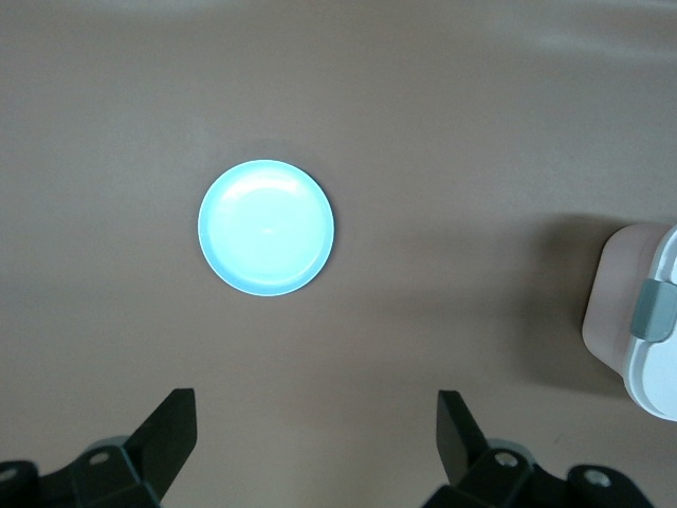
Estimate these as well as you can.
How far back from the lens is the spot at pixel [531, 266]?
about 58.1 cm

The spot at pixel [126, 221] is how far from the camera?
about 57.5 cm

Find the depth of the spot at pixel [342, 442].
about 61.9 cm

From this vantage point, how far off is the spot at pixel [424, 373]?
about 60.4 cm

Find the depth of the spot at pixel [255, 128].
about 55.7 cm

